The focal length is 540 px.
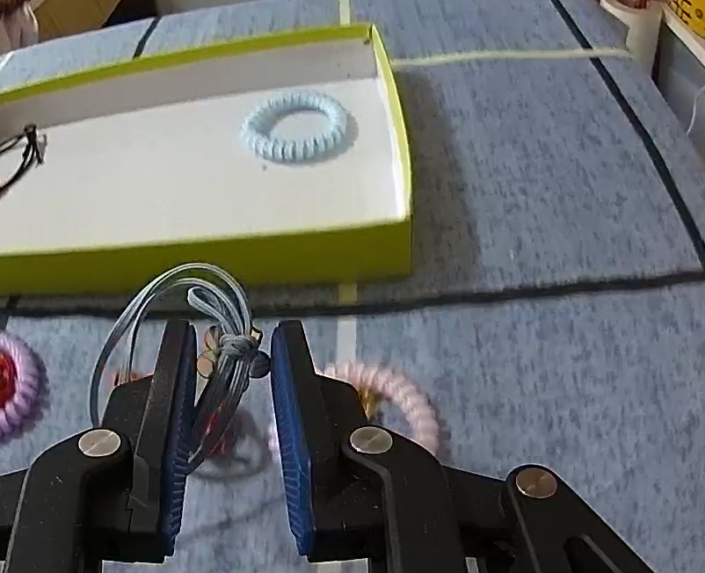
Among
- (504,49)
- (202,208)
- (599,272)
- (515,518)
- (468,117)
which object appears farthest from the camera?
(504,49)

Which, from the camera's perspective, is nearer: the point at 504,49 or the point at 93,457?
the point at 93,457

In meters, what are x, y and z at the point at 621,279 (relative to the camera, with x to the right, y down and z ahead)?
(0.107, 0.001, 0.196)

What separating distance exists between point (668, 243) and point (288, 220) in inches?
6.54

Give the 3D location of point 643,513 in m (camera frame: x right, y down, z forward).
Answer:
(0.095, 0.074, 0.144)

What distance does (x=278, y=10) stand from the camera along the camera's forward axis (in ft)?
1.156

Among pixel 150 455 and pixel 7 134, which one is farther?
pixel 7 134

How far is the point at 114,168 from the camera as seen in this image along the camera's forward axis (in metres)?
0.264

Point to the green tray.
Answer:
(144,263)

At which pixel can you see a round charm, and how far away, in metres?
(7,166), 0.277 metres

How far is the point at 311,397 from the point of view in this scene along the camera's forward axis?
9.1 cm

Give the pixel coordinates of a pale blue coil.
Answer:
(298, 126)

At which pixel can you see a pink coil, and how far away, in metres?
(400, 395), 0.173 metres

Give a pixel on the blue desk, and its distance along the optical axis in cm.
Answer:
(540, 228), 21.4 cm

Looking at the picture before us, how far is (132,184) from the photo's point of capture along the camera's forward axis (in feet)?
0.836

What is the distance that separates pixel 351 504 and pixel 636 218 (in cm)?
19.3

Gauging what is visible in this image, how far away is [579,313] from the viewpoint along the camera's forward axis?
7.45 inches

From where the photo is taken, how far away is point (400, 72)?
0.957 ft

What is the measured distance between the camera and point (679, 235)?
203 millimetres

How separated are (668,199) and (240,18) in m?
0.307

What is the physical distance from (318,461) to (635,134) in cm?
24.2

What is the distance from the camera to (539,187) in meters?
0.228
